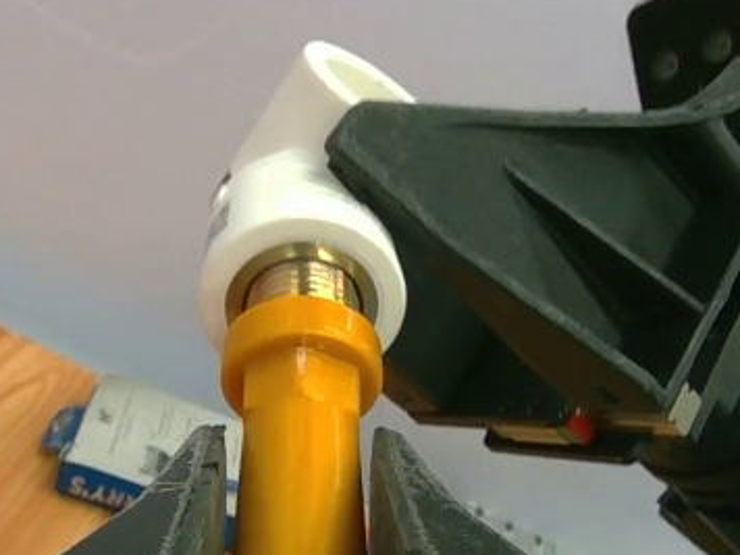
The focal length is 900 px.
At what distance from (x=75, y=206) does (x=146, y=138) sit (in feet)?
0.297

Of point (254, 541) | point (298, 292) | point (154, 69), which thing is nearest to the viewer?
point (254, 541)

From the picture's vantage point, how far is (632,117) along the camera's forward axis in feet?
0.603

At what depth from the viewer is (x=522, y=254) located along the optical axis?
17.5 cm

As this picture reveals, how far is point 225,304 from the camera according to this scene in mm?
160

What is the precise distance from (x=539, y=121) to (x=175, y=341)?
642 mm

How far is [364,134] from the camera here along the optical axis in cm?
16.2

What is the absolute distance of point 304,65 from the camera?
6.95 inches

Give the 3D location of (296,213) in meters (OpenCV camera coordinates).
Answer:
(-0.013, -0.011, 0.155)

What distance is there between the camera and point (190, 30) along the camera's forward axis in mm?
690

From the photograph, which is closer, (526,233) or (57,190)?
(526,233)

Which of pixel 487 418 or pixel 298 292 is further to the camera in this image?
pixel 487 418

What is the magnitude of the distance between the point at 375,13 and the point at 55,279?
35.6 centimetres

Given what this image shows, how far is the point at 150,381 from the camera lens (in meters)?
0.798

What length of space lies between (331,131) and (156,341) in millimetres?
647

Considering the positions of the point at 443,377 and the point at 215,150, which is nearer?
the point at 443,377

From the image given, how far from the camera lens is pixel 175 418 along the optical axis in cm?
66.5

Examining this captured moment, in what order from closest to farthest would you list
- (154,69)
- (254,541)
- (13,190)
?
(254,541) < (154,69) < (13,190)

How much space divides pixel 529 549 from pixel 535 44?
0.431 m

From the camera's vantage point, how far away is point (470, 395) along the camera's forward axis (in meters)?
0.223

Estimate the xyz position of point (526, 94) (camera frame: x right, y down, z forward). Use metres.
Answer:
(0.113, -0.132, 0.676)

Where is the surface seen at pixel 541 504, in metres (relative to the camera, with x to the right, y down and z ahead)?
(0.151, 0.202, 0.797)

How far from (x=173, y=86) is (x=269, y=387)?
0.608 metres
